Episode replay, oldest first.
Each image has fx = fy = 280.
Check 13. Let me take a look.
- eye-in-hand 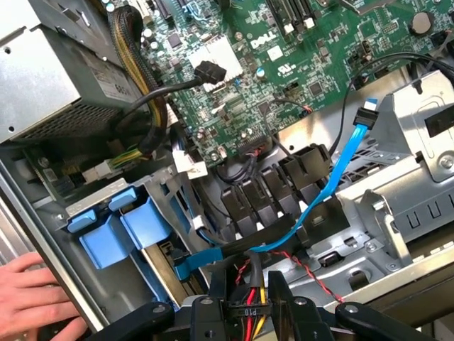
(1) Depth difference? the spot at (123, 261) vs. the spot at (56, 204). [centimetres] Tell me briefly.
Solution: About 4.6 cm further away.
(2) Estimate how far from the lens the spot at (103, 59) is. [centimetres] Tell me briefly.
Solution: It's roughly 22.9 cm from the lens.
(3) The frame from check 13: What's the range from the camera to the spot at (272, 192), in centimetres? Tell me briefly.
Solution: That's 24.2 cm.
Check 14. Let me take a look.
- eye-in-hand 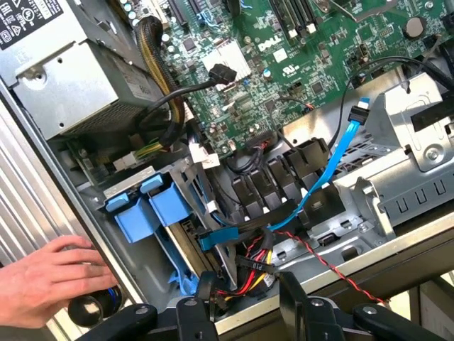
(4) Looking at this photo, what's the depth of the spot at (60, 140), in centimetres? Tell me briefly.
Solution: It's about 21.3 cm away.
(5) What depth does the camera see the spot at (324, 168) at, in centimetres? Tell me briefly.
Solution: Looks like 27.2 cm.
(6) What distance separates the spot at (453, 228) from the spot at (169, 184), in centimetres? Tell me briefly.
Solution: That's roughly 21.4 cm.
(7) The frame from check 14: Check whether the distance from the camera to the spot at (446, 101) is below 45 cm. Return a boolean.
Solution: True
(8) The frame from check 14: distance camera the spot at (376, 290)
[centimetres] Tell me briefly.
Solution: 20.7 cm, roughly.
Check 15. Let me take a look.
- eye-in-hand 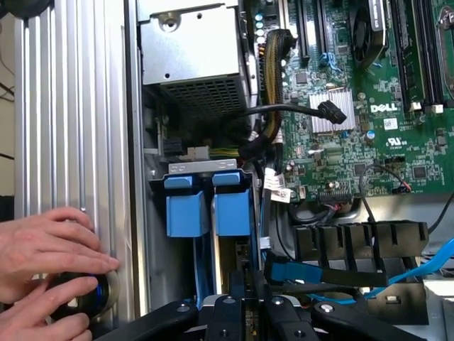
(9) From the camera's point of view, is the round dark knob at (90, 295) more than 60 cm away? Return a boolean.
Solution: False
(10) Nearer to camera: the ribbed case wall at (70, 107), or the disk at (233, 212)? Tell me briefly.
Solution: That's the disk.
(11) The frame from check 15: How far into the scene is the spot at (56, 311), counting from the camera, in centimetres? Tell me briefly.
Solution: I'd say 29.4 cm.
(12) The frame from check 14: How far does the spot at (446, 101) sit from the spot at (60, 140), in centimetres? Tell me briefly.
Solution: Straight line: 32.7 cm.
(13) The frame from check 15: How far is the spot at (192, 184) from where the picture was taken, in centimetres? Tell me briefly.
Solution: About 18.0 cm.
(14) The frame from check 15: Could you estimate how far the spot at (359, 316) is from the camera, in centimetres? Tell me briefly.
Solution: It's about 9.4 cm away.
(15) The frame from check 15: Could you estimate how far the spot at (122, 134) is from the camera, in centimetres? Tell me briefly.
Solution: Close to 37.0 cm.
